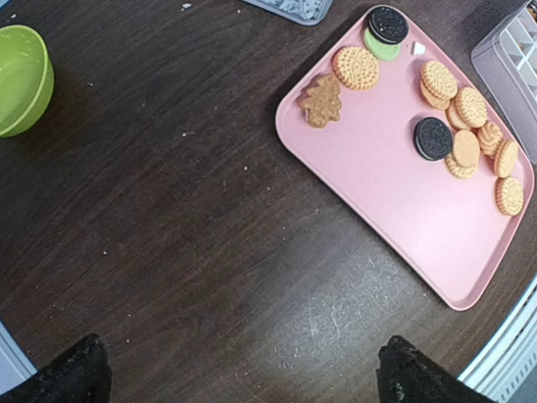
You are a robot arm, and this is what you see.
Operator: Swinging the camera right or left would put the golden cookie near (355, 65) closer to the centre of view. Which is it?
Robot: right
Operator: Which direction, left or right, would the golden cookie travel in this view if relocated farther from the gripper on the same side?
Robot: right
